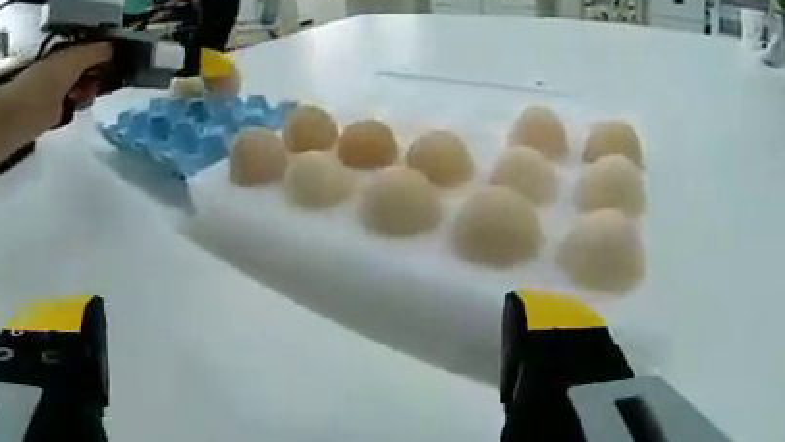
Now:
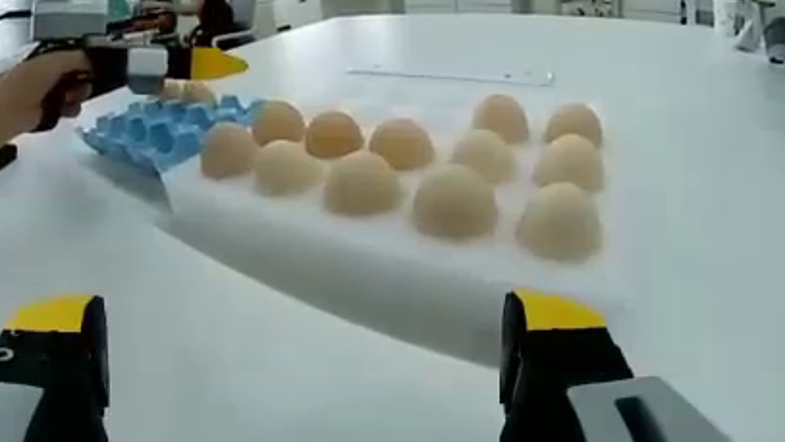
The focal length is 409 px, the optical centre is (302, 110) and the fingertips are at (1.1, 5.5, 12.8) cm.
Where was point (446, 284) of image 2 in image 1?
[486, 311]
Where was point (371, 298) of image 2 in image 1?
[404, 320]
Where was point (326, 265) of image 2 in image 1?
[359, 284]
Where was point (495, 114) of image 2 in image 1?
[535, 129]
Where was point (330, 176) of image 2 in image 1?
[365, 189]
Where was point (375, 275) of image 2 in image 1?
[411, 297]
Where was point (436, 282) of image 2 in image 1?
[476, 309]
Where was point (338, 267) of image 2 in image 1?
[372, 287]
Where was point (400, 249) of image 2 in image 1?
[439, 272]
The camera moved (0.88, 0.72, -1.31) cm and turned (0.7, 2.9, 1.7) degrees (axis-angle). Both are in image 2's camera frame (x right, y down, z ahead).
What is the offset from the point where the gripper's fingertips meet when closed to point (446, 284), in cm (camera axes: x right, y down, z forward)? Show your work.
Same point in image 1: (486, 311)
Lens distortion: too large to triangulate
Depth ≈ 15.5 cm
Right of the camera ≈ 6.1 cm
Down from the camera ≈ 7.4 cm
Offset = (right, down, depth) - fingertips = (6.1, 7.4, 15.5) - (1.1, 5.5, 12.8) = (5.0, 1.9, 2.7) cm
If I closed now, would that point be between the fingertips? no
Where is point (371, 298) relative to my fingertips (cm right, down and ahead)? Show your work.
Same point in image 1: (404, 320)
Lens distortion: too large to triangulate
Depth ≈ 17.9 cm
Right of the camera ≈ 3.3 cm
Down from the camera ≈ 9.0 cm
Offset = (right, down, depth) - fingertips = (3.3, 9.0, 17.9) - (1.1, 5.5, 12.8) = (2.2, 3.5, 5.1) cm
If I closed now, would that point be between the fingertips? no
